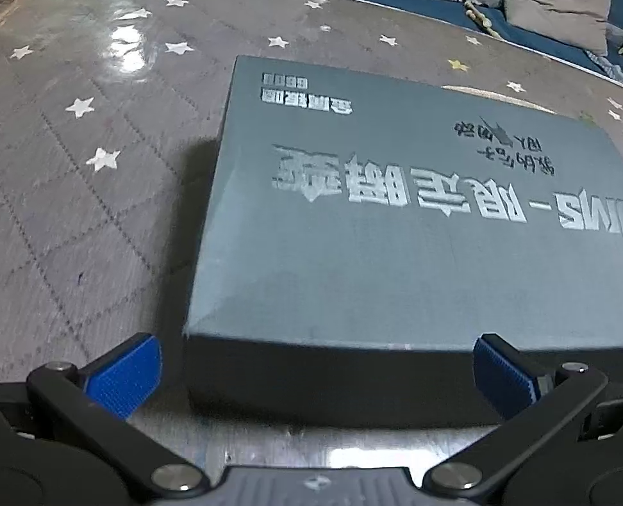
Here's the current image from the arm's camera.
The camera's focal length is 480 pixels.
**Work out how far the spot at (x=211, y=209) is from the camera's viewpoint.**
18.8 cm.

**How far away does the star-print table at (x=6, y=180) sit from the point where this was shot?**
26.3 cm.

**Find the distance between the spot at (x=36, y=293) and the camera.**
22.1 cm.

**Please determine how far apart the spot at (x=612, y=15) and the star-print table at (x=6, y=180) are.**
251.4 cm.

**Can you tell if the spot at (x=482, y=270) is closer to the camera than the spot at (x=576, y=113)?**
Yes.

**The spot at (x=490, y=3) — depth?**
171.6 cm.

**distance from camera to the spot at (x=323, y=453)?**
20.4 cm.

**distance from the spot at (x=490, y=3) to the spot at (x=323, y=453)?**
203.0 cm.

